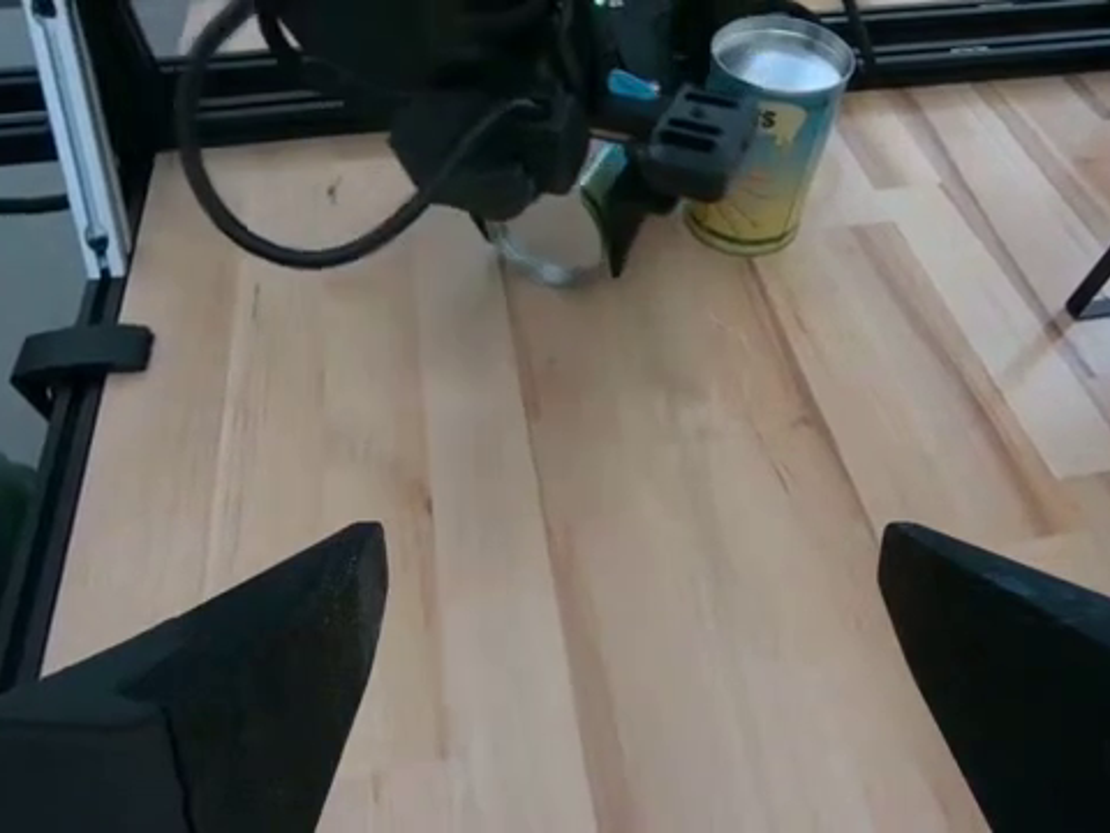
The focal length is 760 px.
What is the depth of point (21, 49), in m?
0.471
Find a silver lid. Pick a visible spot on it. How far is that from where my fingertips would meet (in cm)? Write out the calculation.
Where the fingertips would meet: at (650, 551), depth ≈ 10.9 cm
Silver lid: at (782, 54), depth ≈ 35.5 cm
Forward = object depth - fingertip depth = 35.5 - 10.9 = 24.6 cm
Right of the fingertips ≈ 8.7 cm
Down from the fingertips ≈ -19.3 cm
Straight-line distance = √(forward² + right² + down²) = √(24.6² + 8.7² + (-19.3)²) = 32.5 cm
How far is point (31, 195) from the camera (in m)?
0.437
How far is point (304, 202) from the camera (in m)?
0.434
